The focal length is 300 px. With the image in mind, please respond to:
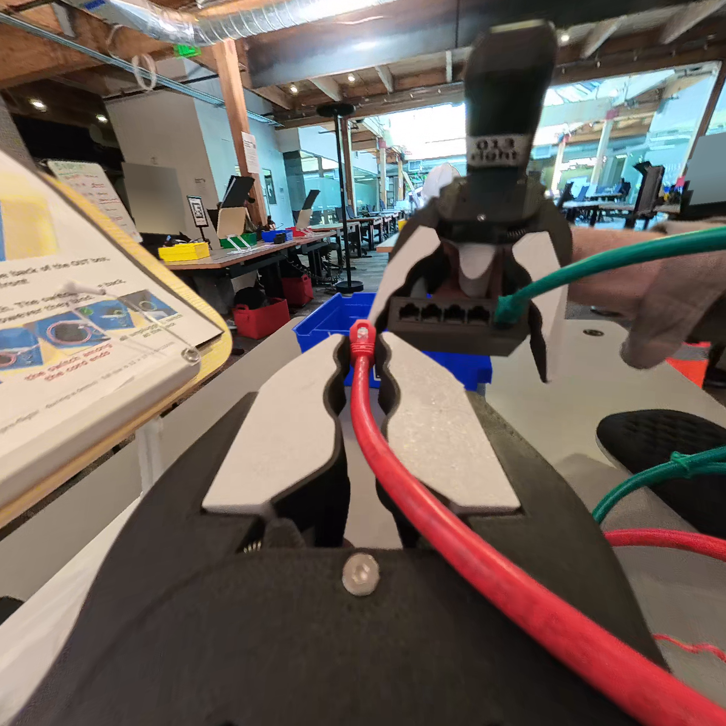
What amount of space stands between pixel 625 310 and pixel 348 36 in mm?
4701

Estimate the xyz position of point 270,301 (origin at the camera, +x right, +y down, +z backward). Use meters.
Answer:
(-0.875, -0.579, -2.871)

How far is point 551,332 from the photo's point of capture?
174mm

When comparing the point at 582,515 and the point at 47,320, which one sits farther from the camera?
the point at 47,320

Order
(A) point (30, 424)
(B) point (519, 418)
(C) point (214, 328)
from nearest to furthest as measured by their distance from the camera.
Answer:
(A) point (30, 424)
(C) point (214, 328)
(B) point (519, 418)

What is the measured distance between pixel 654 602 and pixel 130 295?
17.56 inches

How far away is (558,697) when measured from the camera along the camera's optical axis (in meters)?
0.04

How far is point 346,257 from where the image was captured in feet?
12.43

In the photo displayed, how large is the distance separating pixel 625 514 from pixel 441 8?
4684mm

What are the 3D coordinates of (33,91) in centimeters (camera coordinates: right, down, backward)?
(-532.0, -438.6, -491.7)

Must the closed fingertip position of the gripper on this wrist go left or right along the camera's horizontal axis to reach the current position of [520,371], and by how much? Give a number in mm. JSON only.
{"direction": "right", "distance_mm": 259}

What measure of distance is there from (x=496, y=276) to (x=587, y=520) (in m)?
0.22

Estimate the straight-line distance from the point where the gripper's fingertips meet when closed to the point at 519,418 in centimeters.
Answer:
34.1

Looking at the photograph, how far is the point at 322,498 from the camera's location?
0.07 metres

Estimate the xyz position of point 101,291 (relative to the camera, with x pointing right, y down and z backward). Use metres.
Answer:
(-0.178, -0.049, -0.207)

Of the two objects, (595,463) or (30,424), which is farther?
(595,463)

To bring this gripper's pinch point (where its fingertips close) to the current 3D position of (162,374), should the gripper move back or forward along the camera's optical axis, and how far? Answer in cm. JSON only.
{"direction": "forward", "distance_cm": 5.1}

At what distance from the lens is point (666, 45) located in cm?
462.8

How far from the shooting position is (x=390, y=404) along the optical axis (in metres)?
0.09

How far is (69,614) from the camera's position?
9.07 inches

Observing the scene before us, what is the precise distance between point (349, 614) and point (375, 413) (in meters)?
0.39

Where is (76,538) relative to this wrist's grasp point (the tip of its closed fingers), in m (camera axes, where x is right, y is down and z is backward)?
(-0.276, 0.179, -0.151)

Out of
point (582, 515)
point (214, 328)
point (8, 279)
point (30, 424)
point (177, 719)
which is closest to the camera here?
point (177, 719)

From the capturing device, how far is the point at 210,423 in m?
0.44

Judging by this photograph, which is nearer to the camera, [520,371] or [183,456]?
[183,456]

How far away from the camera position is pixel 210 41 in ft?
10.55

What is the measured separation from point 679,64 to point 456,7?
4381mm
